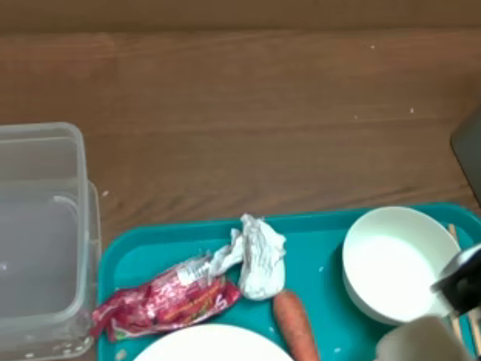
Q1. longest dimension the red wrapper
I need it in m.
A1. 0.130

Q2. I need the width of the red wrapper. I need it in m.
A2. 0.049

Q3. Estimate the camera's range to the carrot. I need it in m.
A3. 0.470

